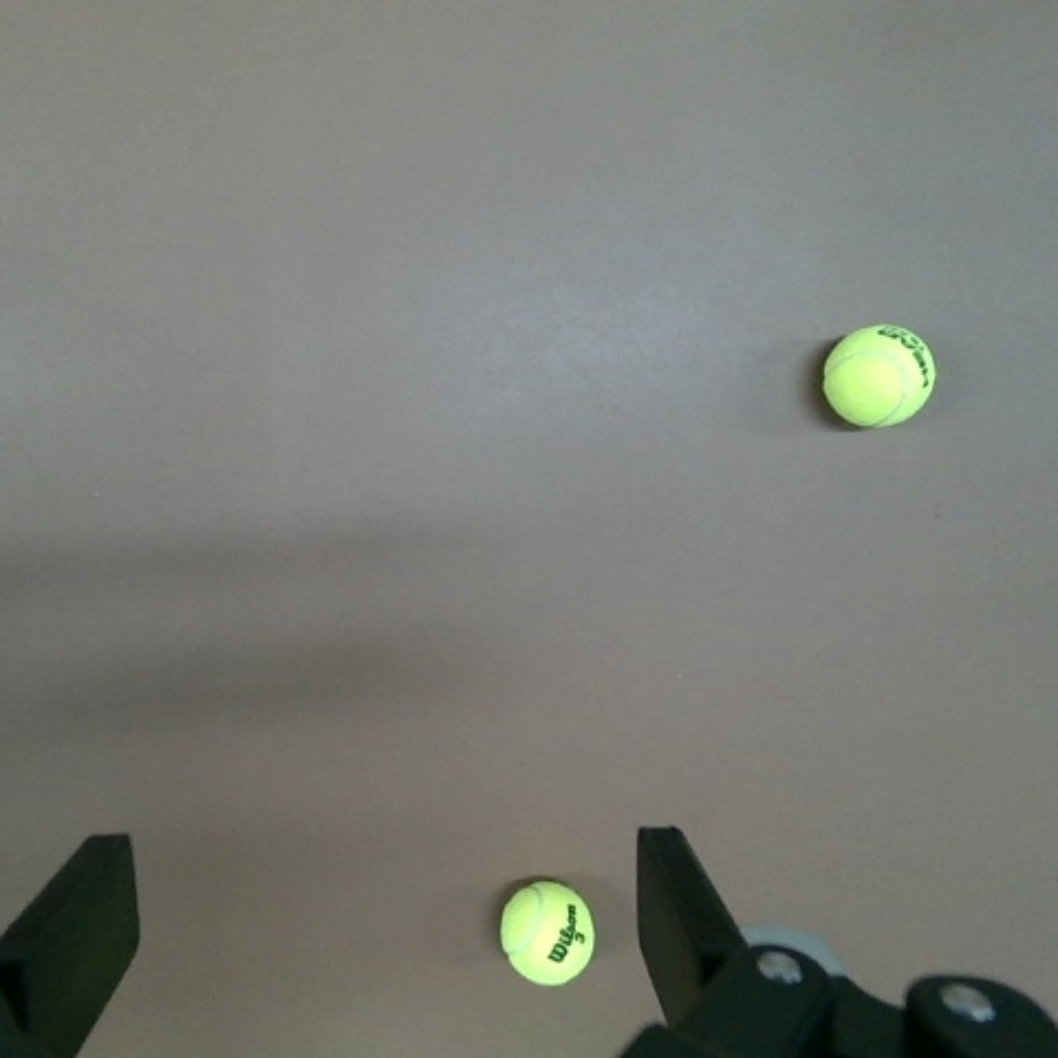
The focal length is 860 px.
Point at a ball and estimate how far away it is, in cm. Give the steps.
Location: (547, 933)
Edges: (512, 897), (584, 968)
Span in the image = sqrt((584 - 512)^2 + (968 - 897)^2) = 101 px
True span: about 6.9 cm
Distance from the camera = focal length * true span / span in the image = 860 * 6.9 / 101 = 58.8 cm
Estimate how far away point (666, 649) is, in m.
0.62
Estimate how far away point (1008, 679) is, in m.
0.62
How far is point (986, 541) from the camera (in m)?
0.61
